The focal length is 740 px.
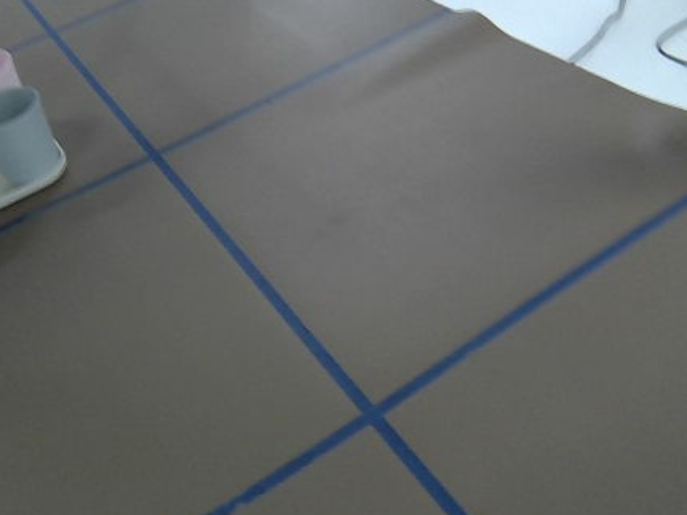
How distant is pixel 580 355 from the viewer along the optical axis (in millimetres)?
506

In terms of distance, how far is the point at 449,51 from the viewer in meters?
0.812

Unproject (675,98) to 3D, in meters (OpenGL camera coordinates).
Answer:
(0.383, 0.184, -0.861)

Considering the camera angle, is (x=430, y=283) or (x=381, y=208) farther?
(x=381, y=208)

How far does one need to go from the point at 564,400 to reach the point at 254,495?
206 mm

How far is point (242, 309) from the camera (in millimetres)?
584

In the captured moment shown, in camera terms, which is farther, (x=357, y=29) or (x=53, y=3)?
(x=53, y=3)

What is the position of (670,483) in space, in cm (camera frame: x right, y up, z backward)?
(18.6, -12.9, -43.6)

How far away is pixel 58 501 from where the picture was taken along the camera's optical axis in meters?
0.487

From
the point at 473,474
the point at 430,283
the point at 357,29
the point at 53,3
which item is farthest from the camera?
the point at 53,3

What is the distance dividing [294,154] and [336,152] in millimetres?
42

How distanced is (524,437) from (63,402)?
33.0 cm

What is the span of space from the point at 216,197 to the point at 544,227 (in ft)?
0.977

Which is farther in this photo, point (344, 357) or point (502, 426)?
point (344, 357)

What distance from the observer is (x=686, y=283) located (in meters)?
0.535

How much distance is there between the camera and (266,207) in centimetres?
67.1

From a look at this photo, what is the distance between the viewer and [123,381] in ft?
1.808

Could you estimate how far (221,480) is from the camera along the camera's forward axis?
480 millimetres

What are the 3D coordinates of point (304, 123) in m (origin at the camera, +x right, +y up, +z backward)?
(-0.040, 0.138, -0.756)

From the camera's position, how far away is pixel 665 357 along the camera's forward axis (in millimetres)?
495

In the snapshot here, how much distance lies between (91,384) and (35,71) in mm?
562

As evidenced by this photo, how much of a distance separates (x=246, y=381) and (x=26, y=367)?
0.607 ft

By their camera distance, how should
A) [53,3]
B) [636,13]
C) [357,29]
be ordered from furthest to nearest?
[53,3] > [636,13] > [357,29]
